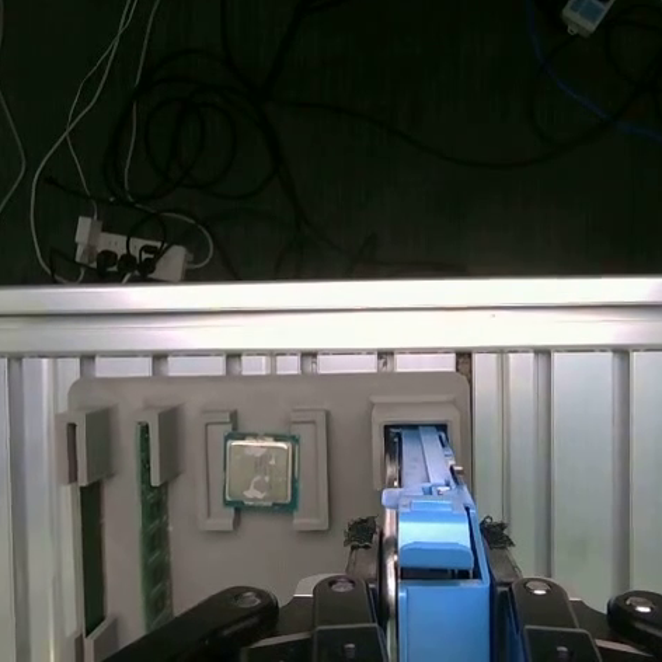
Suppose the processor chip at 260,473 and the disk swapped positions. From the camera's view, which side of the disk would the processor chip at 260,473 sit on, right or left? Right
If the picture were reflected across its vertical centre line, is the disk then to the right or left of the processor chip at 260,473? Left
